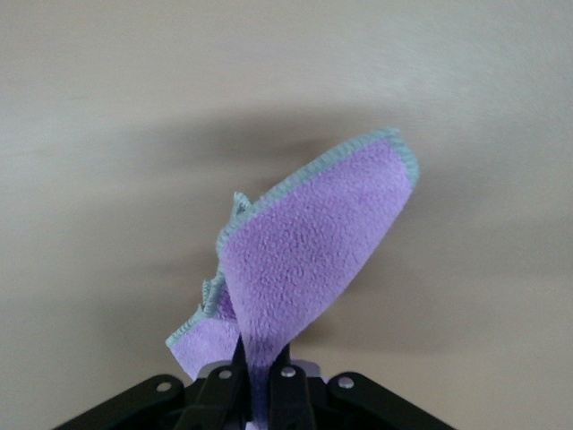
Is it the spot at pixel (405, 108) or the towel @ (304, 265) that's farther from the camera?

the spot at pixel (405, 108)

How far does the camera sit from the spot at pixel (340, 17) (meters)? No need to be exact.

around 0.19 m

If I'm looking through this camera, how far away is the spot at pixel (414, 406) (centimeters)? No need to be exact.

around 10 cm

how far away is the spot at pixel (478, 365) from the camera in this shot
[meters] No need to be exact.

around 0.24 m

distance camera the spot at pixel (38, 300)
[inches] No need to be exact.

around 11 in

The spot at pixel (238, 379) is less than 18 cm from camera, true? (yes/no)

yes

